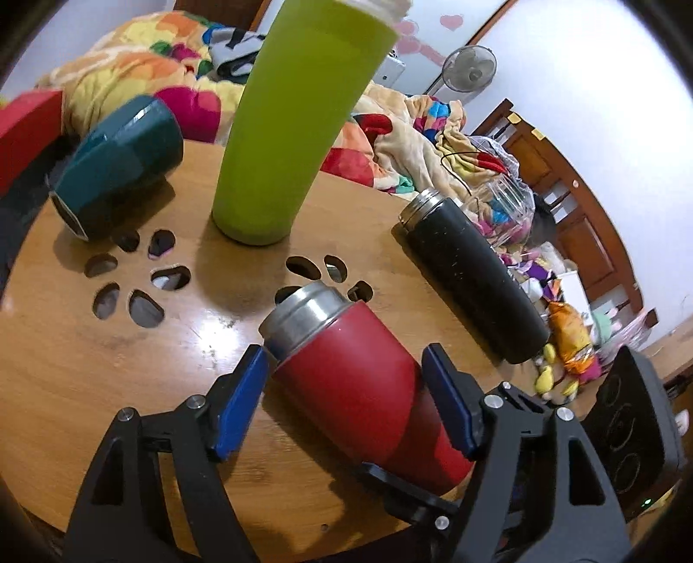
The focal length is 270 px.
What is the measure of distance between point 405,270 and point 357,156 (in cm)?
32.1

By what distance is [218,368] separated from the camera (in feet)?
0.424

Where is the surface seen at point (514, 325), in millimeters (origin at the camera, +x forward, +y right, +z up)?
(231, 171, -47)

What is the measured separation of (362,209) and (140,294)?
22.2 centimetres

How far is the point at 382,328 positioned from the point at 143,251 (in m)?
0.157

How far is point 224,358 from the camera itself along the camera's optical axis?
134mm

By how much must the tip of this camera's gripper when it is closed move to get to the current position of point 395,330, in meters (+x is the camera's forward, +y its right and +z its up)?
(0.078, 0.039, -0.005)

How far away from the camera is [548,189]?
3.351 feet

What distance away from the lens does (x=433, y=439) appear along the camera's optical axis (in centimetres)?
10.1

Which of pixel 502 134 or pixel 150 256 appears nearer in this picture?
pixel 150 256

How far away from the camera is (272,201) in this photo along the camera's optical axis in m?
0.154

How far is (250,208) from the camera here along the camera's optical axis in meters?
0.155

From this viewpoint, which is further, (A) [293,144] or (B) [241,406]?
(A) [293,144]

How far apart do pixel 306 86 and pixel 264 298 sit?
5.01 inches

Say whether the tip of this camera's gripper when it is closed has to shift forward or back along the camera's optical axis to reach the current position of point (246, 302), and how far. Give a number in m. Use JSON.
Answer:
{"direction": "forward", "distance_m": 0.029}

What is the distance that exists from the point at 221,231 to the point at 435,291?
0.673 feet

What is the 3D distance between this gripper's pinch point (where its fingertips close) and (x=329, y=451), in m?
0.066

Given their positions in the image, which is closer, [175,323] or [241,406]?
[241,406]

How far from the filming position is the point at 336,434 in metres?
0.110

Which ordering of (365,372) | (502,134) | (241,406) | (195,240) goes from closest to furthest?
(241,406), (365,372), (195,240), (502,134)

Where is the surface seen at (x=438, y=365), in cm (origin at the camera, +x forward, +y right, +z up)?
(9.9, 3.7, -3.4)

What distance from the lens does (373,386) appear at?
4.23 inches

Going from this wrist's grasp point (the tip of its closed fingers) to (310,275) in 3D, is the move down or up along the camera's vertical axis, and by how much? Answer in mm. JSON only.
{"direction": "up", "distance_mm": 39}

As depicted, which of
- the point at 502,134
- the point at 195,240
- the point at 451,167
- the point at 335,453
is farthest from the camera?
the point at 502,134

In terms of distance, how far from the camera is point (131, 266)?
0.419 feet

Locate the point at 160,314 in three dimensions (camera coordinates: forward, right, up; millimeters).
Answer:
(130, -110, -20)

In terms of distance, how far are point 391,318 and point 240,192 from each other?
147 millimetres
